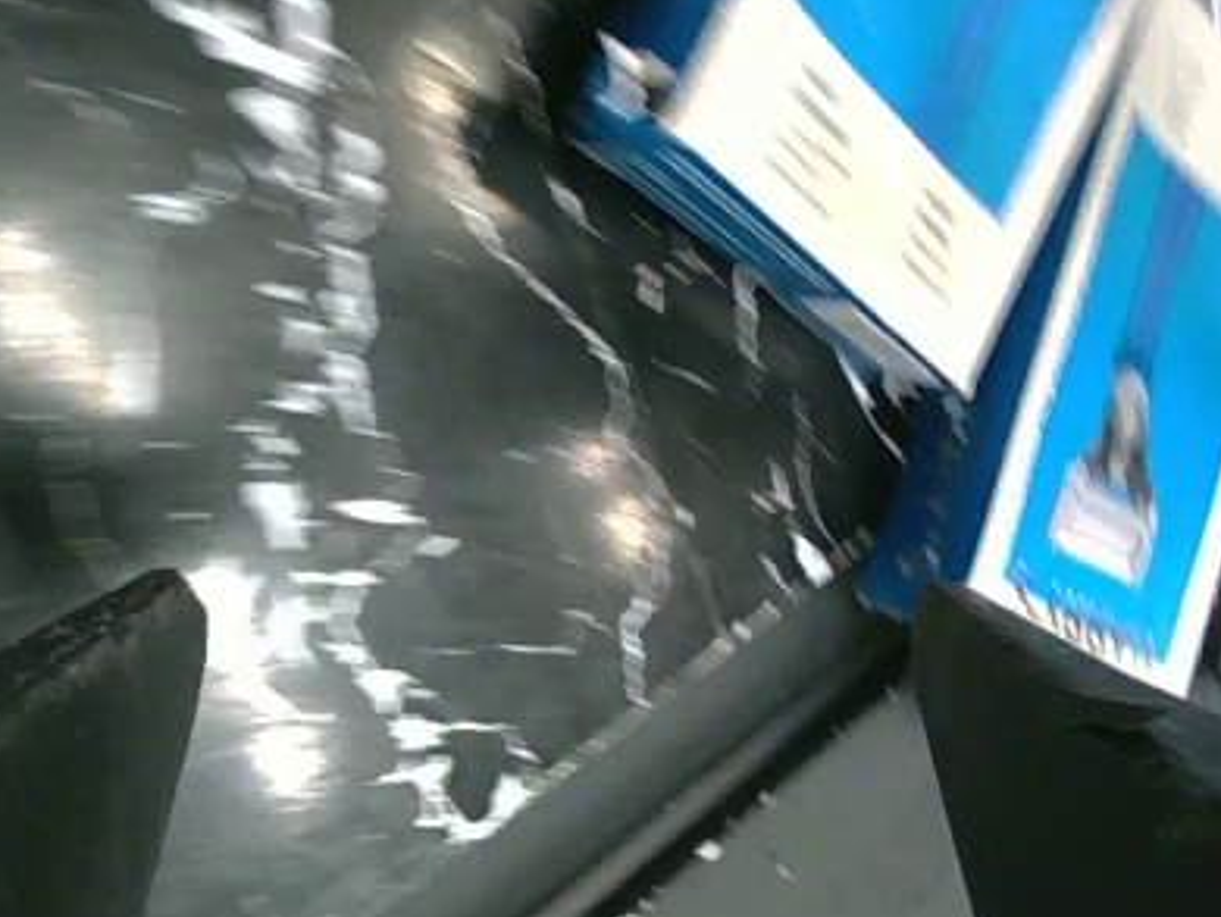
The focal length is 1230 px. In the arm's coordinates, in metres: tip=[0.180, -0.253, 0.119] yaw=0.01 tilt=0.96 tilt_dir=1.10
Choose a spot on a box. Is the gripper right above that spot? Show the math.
Box: pixel (859, 76)
Where the gripper would land: (267, 521)
Gap right in the image ≈ 0.115 m
Gap up in the image ≈ 0.094 m
Image right, in the arm's axes = (cos(yaw), sin(yaw)) = (cos(0.01), sin(0.01)) = (1.000, 0.010)
Image up, in the arm's axes = (-sin(yaw), cos(yaw)) = (-0.010, 1.000)
Move = gap right × image right + gap up × image up = 0.115 × (1.000, 0.010) + 0.094 × (-0.010, 1.000) = (0.114, 0.095) m
New position = tip + move = (0.180, -0.253) + (0.114, 0.095) = (0.294, -0.158) m
Length of the move = √(0.114² + 0.095²) = 0.148 m
Lined up (within 0.02 m)? 0.148 ≥ 0.02, so no
